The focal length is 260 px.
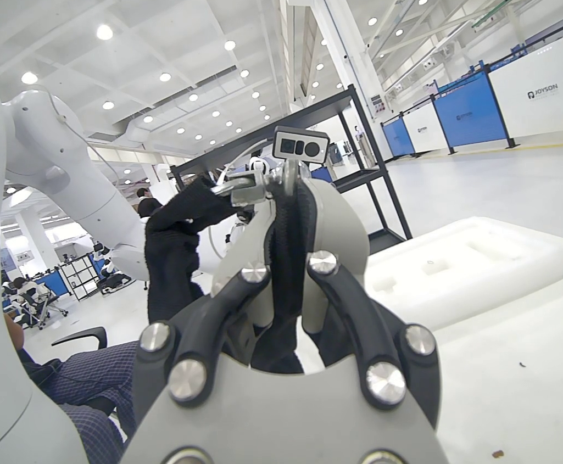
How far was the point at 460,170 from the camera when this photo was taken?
343.7 centimetres

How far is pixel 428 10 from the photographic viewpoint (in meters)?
5.346

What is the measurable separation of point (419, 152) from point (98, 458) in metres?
6.678

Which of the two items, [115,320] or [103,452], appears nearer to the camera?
[103,452]

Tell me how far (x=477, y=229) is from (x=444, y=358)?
0.292 meters

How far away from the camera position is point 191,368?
70 millimetres

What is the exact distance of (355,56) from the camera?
15.183ft

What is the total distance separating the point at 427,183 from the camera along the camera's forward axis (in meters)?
3.490

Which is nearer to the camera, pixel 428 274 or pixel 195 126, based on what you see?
pixel 428 274

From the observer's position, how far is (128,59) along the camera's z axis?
515.8 centimetres

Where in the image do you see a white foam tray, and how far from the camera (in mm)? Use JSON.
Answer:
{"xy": [482, 261], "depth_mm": 393}

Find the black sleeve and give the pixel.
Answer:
(174, 240)

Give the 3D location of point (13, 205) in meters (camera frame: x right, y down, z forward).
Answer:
(-5.905, -0.560, 5.670)

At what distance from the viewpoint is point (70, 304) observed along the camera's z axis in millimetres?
5013

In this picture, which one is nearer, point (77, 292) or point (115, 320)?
point (115, 320)

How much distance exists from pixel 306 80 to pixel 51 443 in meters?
8.072

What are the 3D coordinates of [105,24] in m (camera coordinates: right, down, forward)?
(-3.114, -3.604, 4.161)

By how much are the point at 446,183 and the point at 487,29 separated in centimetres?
468.1

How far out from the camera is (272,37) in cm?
616.9
